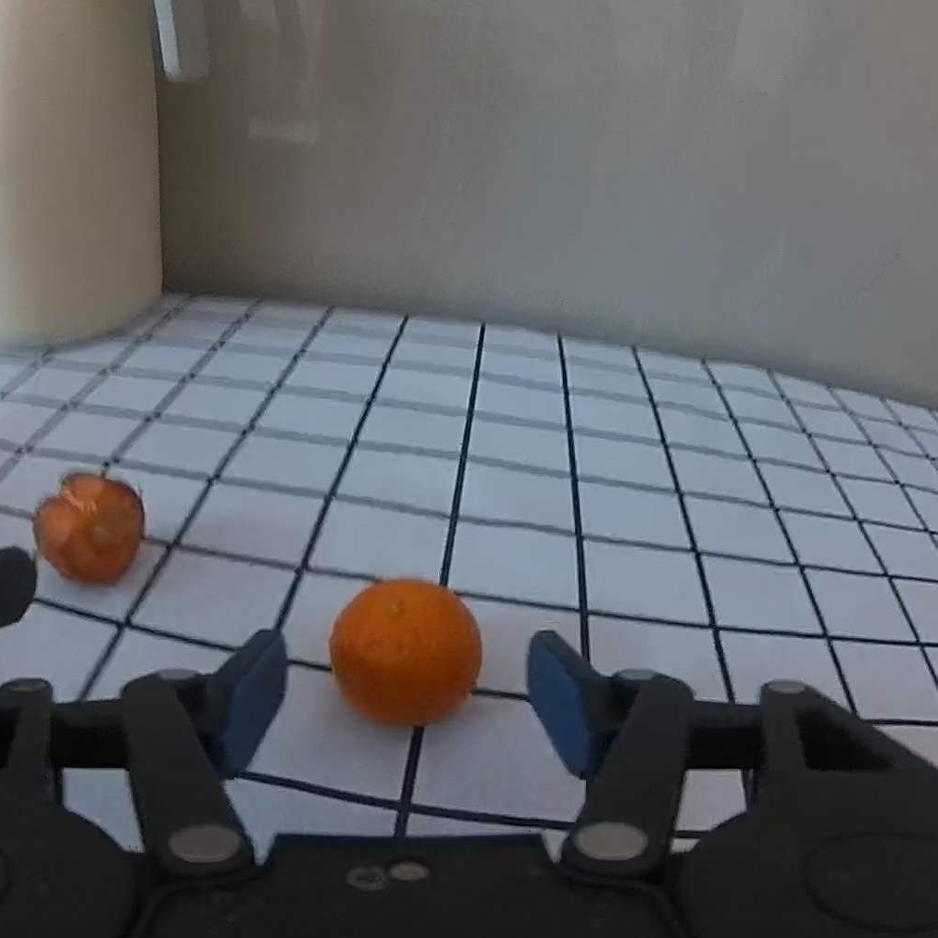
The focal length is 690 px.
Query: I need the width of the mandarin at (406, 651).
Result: About 1.5 inches.
